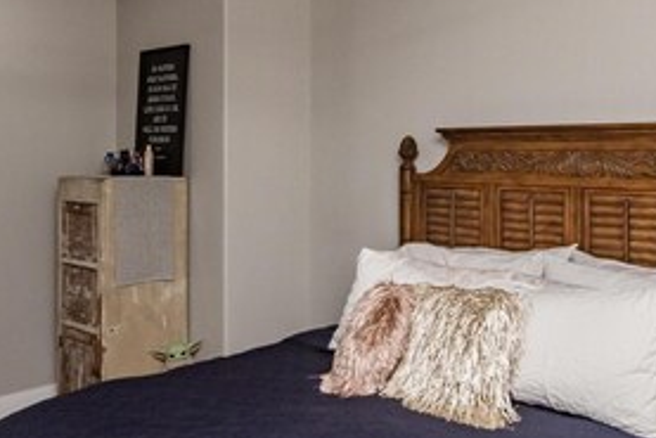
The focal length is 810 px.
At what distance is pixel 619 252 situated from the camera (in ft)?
10.1

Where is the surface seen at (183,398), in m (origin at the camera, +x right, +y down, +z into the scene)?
(-0.43, 0.54, 2.50)

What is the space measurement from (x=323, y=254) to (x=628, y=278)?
6.60 feet

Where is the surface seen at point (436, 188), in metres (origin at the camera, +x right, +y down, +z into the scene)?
(0.52, -0.14, 3.79)

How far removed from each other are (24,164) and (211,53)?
1.37 meters

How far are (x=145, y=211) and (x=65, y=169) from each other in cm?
96

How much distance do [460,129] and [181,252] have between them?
1678 mm

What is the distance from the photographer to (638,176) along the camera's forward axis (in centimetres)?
303

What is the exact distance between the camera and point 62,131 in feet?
16.2

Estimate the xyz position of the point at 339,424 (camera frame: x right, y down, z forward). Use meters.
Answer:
(0.04, 0.57, 2.24)

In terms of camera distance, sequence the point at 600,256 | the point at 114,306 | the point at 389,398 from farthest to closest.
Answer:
the point at 114,306 → the point at 600,256 → the point at 389,398

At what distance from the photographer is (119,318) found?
4253mm

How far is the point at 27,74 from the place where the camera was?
188 inches

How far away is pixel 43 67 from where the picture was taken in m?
4.84

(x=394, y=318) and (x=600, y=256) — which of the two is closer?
(x=394, y=318)

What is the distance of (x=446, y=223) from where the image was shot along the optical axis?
3.73 m

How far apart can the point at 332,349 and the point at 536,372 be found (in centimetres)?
92

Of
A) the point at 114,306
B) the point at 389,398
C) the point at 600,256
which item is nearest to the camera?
the point at 389,398

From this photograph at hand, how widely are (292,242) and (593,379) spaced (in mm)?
2469

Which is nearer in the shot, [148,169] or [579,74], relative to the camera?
[579,74]

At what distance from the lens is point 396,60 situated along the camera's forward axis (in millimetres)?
4023

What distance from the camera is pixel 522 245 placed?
3410 millimetres

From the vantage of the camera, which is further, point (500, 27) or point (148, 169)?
point (148, 169)
